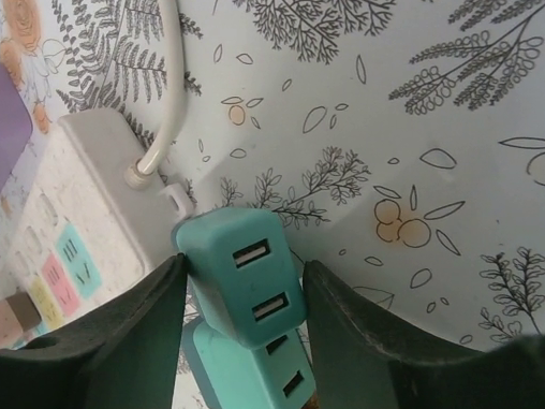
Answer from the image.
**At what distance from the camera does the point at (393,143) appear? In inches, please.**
4.7 in

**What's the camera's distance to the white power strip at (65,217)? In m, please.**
0.197 m

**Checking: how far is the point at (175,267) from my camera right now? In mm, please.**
130 mm

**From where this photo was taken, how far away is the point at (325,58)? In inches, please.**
4.8 in

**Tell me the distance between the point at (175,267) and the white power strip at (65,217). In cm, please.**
9.7 cm

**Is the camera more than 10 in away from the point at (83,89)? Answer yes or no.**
no

